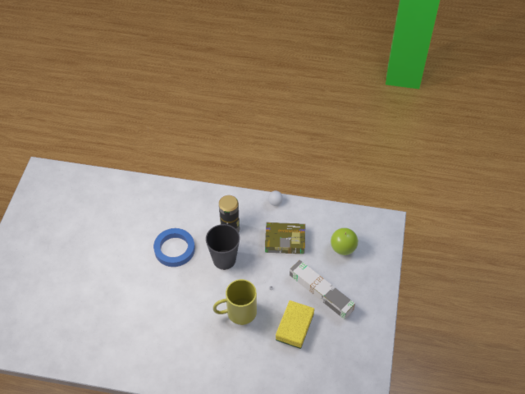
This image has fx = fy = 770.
Question: Teleop here, how wide is the sponge at (294, 324) so I can set the jaws?
(1) 0.07 metres
(2) 0.13 metres
Answer: (1) 0.07 metres

Question: open gripper how much for the box at (285, 238)?
(1) 0.11 metres
(2) 0.04 metres
(3) 0.07 metres
Answer: (1) 0.11 metres

Question: Tell me how long the sponge at (294, 324) is, end to end.
(1) 0.31 metres
(2) 0.19 metres
(3) 0.11 metres
Answer: (3) 0.11 metres

Question: What's the camera's distance to the sponge at (294, 324)?
(1) 1.03 metres
(2) 1.94 metres
Answer: (2) 1.94 metres

Question: Checking: how far is the box at (285, 238) from my camera right now?
(1) 15.26 metres
(2) 4.06 metres
(3) 2.09 metres
(4) 7.87 metres
Answer: (3) 2.09 metres

